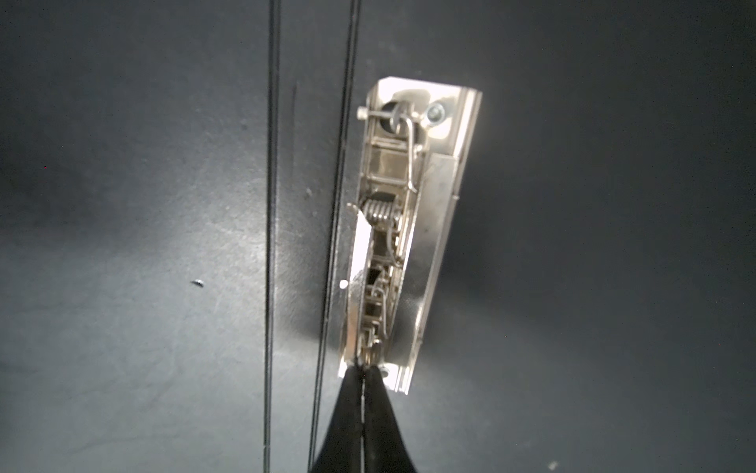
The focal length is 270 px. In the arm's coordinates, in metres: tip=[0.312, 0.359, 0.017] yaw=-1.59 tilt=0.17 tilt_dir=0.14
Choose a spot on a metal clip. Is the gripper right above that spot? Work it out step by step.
Metal clip: at (403, 229)
Where the gripper would land: (364, 365)
Gap right in the image ≈ 0.012 m
Gap up in the image ≈ 0.051 m
Image right, in the arm's axes = (cos(yaw), sin(yaw)) = (cos(-1.59), sin(-1.59)) = (-0.019, -1.000)
Image up, in the arm's axes = (-sin(yaw), cos(yaw)) = (1.000, -0.019)
Move = gap right * image right + gap up * image up = 0.012 * (-0.019, -1.000) + 0.051 * (1.000, -0.019) = (0.051, -0.013) m
Target = tip + move = (0.312, 0.359) + (0.051, -0.013) = (0.363, 0.346) m
Length of the move = sqrt(0.051^2 + (-0.013)^2) = 0.053 m
Lined up (within 0.02 m)? 0.053 >= 0.02, so no
